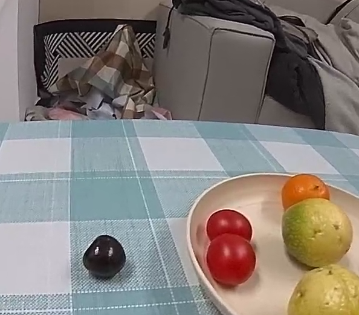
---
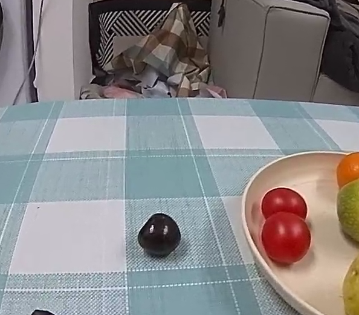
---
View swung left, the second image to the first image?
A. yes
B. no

B.

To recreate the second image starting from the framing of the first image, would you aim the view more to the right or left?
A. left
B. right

A.

